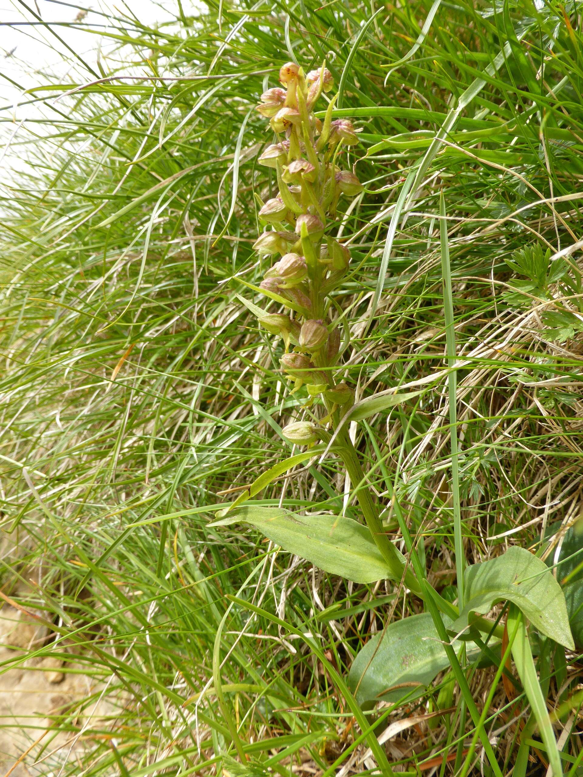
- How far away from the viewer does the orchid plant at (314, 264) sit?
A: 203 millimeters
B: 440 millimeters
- A: 203 millimeters
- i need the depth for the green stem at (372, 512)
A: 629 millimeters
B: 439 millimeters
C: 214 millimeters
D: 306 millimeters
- C: 214 millimeters
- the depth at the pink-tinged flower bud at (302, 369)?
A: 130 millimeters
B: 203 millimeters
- B: 203 millimeters
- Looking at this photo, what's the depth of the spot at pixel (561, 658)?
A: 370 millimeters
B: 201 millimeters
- B: 201 millimeters
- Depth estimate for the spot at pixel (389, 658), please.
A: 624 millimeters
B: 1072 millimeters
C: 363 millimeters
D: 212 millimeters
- D: 212 millimeters
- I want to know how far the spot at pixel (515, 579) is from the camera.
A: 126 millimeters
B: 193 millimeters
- B: 193 millimeters
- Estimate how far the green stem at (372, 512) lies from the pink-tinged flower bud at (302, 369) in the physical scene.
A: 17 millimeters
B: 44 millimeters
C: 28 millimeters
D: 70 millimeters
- B: 44 millimeters
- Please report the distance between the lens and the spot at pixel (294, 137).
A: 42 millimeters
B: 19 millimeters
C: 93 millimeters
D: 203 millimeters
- D: 203 millimeters
